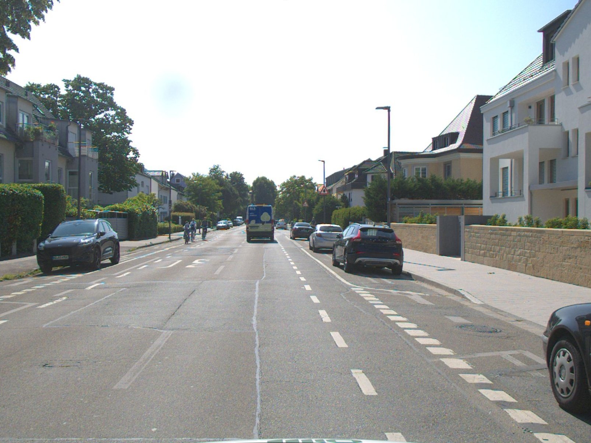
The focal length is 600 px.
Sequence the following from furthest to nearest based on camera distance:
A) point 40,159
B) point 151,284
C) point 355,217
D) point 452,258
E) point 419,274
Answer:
1. point 355,217
2. point 40,159
3. point 452,258
4. point 419,274
5. point 151,284

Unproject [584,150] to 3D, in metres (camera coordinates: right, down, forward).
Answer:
(10.73, -2.50, 22.34)

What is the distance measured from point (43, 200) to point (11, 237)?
3.44m

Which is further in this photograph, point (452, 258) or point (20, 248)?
point (20, 248)

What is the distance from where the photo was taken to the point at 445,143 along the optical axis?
178 ft

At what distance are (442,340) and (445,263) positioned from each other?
541 inches

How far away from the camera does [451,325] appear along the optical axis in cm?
927

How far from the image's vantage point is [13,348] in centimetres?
720

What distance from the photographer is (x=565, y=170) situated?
88.0 ft

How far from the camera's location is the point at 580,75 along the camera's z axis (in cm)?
2551

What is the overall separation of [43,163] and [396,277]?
28.0 m

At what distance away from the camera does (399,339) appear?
8.00m

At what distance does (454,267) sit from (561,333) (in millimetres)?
14326

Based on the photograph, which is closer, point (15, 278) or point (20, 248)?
point (15, 278)

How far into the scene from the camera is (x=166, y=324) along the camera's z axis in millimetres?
8919

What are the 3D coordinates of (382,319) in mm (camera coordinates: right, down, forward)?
(1391, 1499, 9579)

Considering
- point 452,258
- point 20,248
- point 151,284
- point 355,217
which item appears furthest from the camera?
point 355,217

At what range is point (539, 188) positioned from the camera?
1027 inches

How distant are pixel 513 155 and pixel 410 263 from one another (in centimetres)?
1240

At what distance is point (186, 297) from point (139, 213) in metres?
36.6

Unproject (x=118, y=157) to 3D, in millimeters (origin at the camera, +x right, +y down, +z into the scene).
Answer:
(-17263, -5995, 57892)

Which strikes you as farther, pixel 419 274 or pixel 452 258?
pixel 452 258

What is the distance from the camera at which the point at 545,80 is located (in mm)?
28434
